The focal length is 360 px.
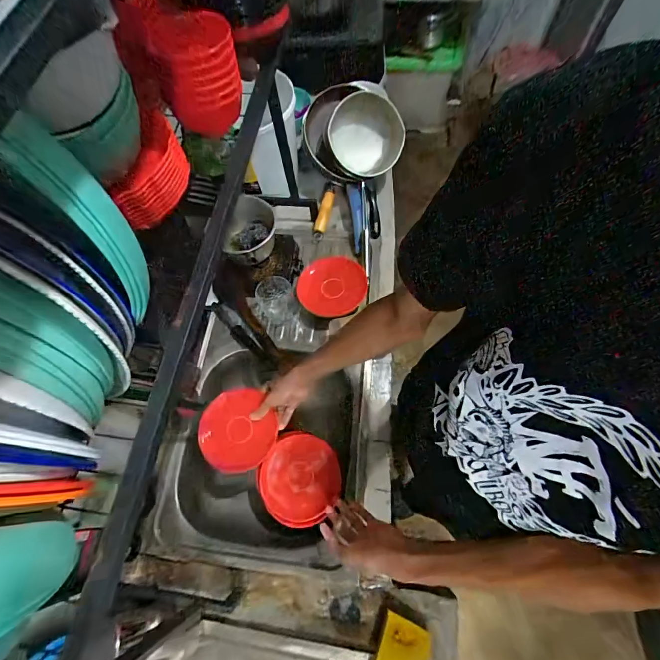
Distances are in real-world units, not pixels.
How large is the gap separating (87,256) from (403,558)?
501 mm

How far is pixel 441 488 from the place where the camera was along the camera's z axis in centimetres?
73.5

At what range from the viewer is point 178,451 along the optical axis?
729mm

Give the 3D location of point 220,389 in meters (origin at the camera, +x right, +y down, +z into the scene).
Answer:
(-0.270, 0.145, 0.877)

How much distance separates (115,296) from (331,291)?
56.8 cm

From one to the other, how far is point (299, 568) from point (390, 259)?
2.300ft

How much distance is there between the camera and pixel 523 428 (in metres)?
0.350

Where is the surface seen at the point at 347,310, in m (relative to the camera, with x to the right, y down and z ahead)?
(0.038, -0.045, 0.784)

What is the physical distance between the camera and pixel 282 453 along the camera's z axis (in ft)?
2.423

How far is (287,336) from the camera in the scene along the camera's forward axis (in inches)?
33.67

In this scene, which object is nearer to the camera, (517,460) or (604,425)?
(604,425)

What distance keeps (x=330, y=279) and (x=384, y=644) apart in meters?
0.668

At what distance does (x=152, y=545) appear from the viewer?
2.177 ft

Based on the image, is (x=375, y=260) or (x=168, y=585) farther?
(x=375, y=260)

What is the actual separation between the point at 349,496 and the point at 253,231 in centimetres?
61.9

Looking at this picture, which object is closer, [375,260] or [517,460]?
[517,460]

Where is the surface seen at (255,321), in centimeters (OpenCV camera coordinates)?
(-17.7, -2.2, 83.9)

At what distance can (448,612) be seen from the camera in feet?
2.047

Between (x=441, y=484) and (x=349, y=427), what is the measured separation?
0.724ft

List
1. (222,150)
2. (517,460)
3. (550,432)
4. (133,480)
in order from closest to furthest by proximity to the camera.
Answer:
(550,432), (517,460), (222,150), (133,480)

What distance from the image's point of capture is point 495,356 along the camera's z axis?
33.3cm

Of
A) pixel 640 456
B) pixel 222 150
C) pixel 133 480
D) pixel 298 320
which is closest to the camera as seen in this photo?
pixel 640 456

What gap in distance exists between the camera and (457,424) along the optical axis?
408 mm
